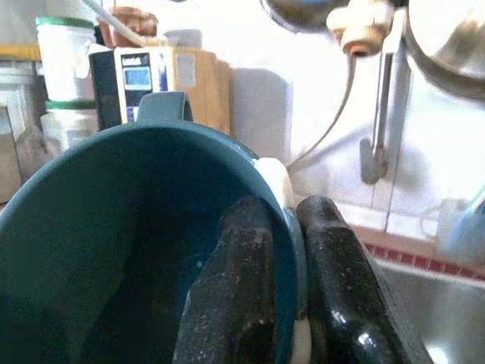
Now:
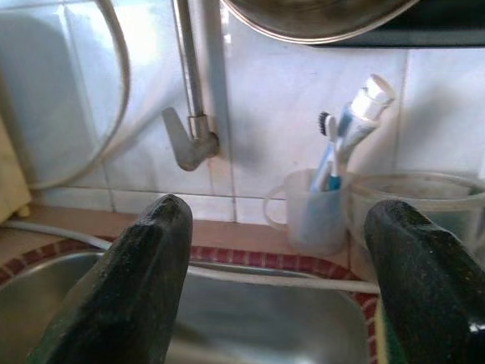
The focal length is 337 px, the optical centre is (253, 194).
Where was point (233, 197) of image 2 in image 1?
[388, 211]
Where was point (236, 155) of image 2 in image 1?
[399, 179]
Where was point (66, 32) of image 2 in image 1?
[289, 82]
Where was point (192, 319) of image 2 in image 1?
hidden
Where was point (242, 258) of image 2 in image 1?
[396, 256]
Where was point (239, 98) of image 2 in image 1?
[412, 138]
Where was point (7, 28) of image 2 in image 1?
[249, 74]
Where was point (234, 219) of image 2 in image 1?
[385, 228]
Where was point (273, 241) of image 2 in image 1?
[421, 249]
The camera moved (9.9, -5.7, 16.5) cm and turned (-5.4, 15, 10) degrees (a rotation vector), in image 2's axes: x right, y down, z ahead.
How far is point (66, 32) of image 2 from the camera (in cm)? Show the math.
Same point in image 1: (289, 82)
Lens distortion: small
Without the rotation = (289, 82) rotated by (5.4, -15, -10) degrees = (176, 47)
Parallax in x = 176 - 66 = 110 px
Pixels from centre = 176 - 253 = -77 px
Depth = (focal length × move right - pixels from centre × move ahead) / parallax = (337 × 9.9 - (-77) × 16.5) / 110 = (3336.3 - (-1270.5)) / 110 = 4606.8 / 110 = 41.9 cm
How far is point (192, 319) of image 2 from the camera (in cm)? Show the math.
Same point in image 1: hidden, so can't triangulate
Depth ≈ 42.8 cm
